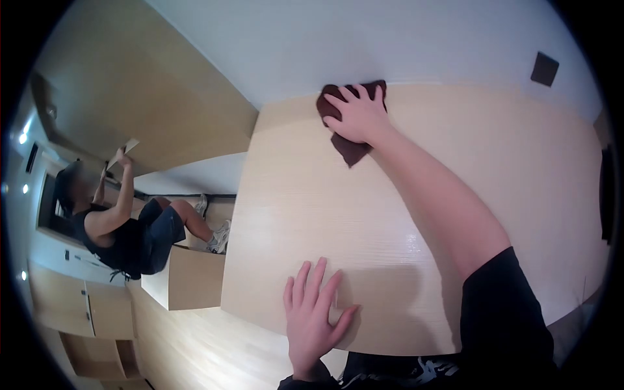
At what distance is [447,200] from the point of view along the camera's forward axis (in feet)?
0.554

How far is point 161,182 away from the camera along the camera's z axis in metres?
1.595

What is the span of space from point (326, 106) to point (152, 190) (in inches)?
89.92

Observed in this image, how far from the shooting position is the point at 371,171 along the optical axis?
1.011ft

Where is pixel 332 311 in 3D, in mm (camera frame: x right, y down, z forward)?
(32, 174, 259)

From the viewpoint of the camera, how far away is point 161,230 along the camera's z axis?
800 millimetres

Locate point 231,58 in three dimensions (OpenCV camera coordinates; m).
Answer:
(-0.174, -0.298, 0.341)

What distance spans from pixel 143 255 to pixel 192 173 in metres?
0.783

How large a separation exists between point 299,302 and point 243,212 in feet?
0.656

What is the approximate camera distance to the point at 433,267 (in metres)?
0.229

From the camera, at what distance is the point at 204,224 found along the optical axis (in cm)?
116.1

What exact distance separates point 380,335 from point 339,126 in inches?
13.37

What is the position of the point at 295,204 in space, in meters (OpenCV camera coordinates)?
(-0.026, 0.018, 0.338)

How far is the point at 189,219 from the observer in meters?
0.981

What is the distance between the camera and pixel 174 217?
2.871 feet

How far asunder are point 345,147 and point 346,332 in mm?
296

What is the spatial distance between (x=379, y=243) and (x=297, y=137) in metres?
0.243

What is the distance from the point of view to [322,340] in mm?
216
